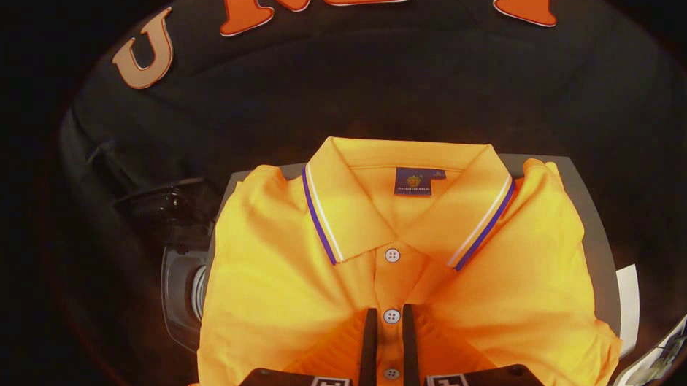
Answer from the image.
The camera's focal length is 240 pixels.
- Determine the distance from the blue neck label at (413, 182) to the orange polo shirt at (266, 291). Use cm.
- approximately 15.6 cm
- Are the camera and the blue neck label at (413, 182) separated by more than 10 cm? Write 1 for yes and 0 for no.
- 1
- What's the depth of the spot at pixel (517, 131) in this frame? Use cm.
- approximately 52.0 cm
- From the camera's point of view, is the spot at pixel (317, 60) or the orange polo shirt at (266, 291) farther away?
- the spot at pixel (317, 60)
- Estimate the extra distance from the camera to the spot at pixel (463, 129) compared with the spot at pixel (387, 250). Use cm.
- approximately 38.7 cm
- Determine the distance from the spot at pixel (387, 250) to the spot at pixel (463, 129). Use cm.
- approximately 53.4 cm
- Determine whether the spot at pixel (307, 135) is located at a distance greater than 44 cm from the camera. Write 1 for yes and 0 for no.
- 1
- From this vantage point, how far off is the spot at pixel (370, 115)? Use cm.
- approximately 54.9 cm
